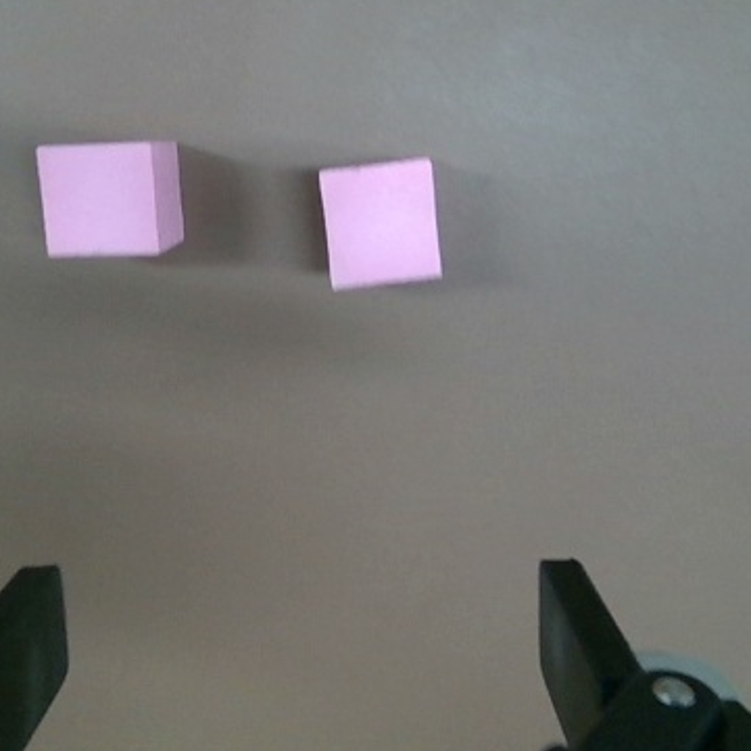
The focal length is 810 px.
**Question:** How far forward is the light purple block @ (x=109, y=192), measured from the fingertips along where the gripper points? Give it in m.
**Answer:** 0.276 m more.

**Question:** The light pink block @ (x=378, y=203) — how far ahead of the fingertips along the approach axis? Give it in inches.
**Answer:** It's 11.0 in.

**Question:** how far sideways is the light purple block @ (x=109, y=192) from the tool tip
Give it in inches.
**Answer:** Approximately 4.7 in to the left.

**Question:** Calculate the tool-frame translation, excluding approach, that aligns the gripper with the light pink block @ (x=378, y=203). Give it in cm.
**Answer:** Shift 2.5 cm to the right and 6.8 cm up.

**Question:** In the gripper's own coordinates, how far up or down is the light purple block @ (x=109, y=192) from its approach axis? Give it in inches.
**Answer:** It's 2.9 in up.

